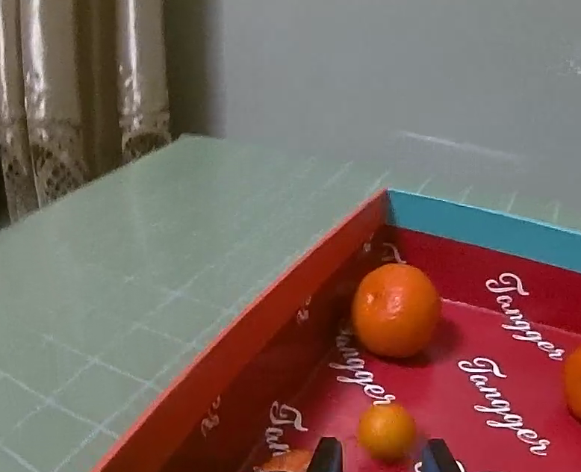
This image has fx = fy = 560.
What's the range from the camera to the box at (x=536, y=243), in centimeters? about 27.0 centimeters
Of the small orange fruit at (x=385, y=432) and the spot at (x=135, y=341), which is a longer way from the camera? the spot at (x=135, y=341)
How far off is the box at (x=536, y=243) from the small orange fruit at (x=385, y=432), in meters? about 0.137 meters
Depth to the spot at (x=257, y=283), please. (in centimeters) about 32.9 centimeters
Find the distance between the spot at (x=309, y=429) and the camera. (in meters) about 0.221 meters
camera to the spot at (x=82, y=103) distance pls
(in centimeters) about 61.1 centimeters
